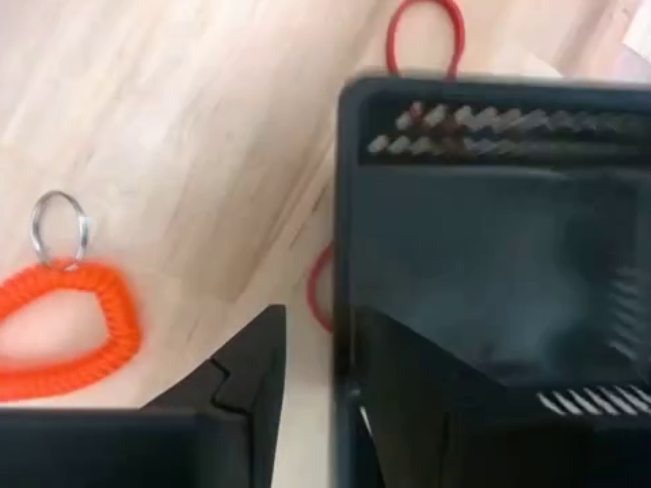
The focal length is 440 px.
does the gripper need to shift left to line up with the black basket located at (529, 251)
no
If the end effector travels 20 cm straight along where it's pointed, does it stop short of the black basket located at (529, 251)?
no
